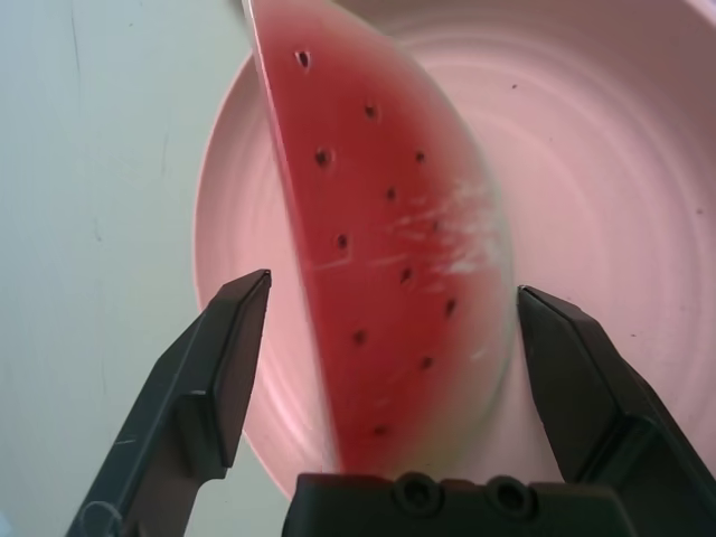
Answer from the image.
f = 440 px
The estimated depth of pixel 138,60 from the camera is 22.3 cm.
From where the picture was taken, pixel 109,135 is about 25.3 cm away.
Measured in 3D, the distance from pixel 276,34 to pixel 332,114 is 2.0 cm.
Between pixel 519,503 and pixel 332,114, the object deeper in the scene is pixel 332,114.
